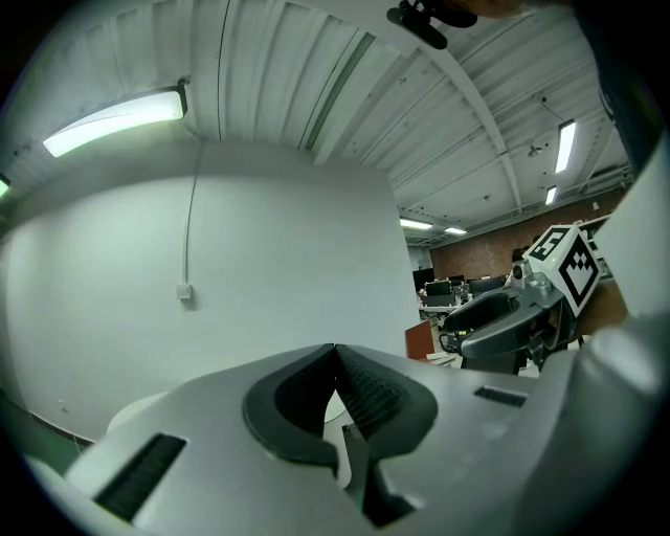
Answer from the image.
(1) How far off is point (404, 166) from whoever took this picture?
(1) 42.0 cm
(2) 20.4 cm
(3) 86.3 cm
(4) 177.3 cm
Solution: (4)
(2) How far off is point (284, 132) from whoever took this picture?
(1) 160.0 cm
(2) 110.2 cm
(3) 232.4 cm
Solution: (2)
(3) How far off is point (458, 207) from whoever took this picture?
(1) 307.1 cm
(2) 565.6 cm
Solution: (1)
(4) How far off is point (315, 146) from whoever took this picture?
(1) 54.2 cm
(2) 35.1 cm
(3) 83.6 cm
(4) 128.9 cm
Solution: (4)
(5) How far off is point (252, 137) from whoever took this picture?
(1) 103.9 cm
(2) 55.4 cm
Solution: (1)
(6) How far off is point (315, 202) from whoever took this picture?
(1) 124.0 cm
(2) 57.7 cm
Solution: (1)
